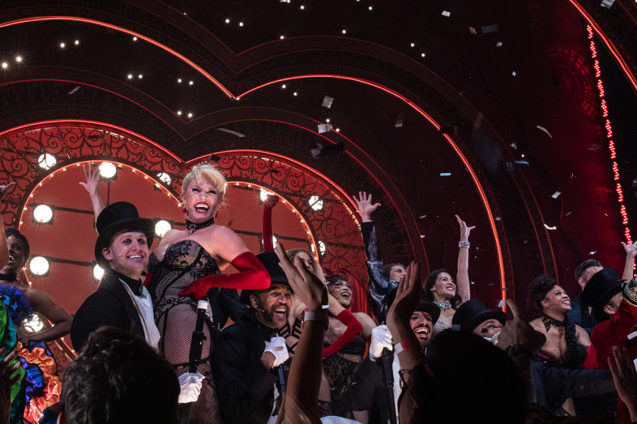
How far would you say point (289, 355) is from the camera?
4109 millimetres

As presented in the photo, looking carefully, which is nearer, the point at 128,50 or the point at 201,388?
the point at 201,388

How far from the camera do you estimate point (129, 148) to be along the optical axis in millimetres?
9458

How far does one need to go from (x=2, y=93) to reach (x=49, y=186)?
124 centimetres

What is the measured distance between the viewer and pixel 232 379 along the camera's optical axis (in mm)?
3842

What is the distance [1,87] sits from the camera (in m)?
8.46

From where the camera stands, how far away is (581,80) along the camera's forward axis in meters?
7.64

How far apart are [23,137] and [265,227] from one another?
19.9 ft

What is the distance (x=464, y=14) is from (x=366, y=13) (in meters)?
1.10

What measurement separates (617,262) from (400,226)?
3167 mm

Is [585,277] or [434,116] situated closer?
[585,277]

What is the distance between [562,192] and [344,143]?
3.16 metres

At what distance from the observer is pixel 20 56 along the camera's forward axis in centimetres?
818

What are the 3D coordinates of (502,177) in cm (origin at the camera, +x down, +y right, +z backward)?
(-42, 220, -927)

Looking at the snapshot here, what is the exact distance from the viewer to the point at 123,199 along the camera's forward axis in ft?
30.9

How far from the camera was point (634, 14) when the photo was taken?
22.6 feet

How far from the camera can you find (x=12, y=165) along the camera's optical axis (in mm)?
8646

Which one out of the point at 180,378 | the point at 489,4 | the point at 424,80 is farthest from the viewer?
the point at 424,80

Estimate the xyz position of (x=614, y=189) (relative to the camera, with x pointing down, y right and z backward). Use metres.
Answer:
(-0.24, 3.00, -7.96)

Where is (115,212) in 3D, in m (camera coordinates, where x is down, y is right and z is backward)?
(0.00, -1.15, -4.17)

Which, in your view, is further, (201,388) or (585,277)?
(585,277)

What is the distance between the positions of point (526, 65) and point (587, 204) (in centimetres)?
163

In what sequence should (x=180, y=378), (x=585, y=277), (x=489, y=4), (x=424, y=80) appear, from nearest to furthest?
(x=180, y=378) → (x=585, y=277) → (x=489, y=4) → (x=424, y=80)
